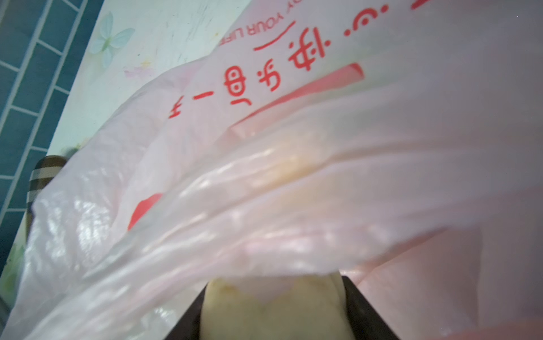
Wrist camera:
From the camera's point of view, is the surface at (185, 15) or the surface at (89, 93) farther away?
the surface at (89, 93)
Range to the surface at (170, 43)?
about 32 centimetres
Tell me which of the surface at (101, 97) and the surface at (199, 287) sits nearer to the lens.
the surface at (199, 287)
In terms of distance to the camera, which is greater: the surface at (76, 79) or the surface at (111, 111)?
the surface at (76, 79)
Estimate the true distance between the surface at (111, 111) and the surface at (101, 97).
about 5 centimetres
